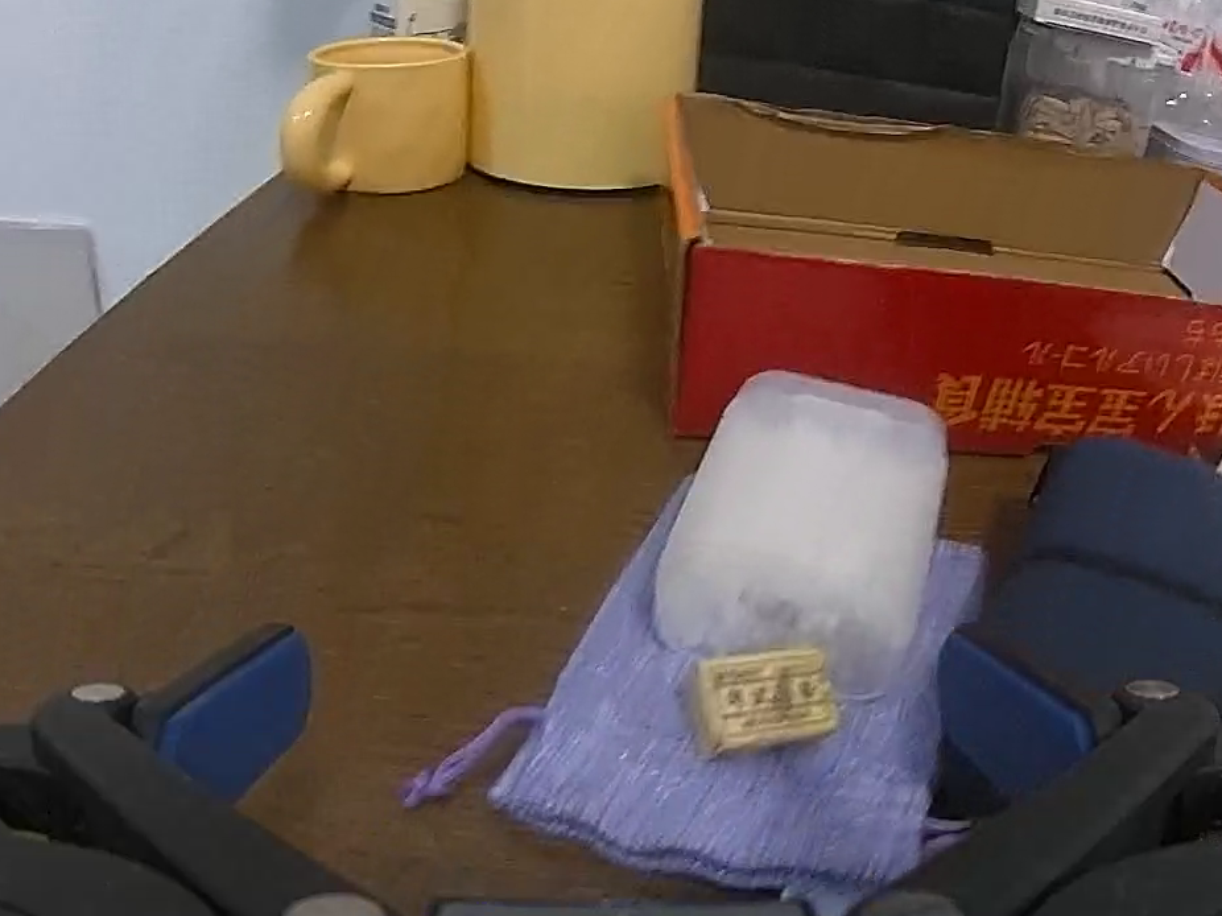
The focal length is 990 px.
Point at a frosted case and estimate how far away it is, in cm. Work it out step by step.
Location: (805, 539)
Endpoints: (684, 498), (931, 565)
Size in pixels = √((931 − 684)² + (565 − 498)²) = 256 px
Actual size ≈ 6.4 cm
Distance = focal length × actual size / size in pixels = 990 × 6.4 / 256 = 24.8 cm
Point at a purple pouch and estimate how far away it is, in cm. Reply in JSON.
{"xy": [655, 784], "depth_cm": 20.0}
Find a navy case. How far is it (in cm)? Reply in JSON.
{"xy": [1135, 565], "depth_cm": 21.9}
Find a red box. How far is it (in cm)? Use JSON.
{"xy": [1029, 341], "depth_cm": 31.3}
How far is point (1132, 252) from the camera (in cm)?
53.4
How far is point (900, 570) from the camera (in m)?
0.23
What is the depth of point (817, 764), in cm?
20.8
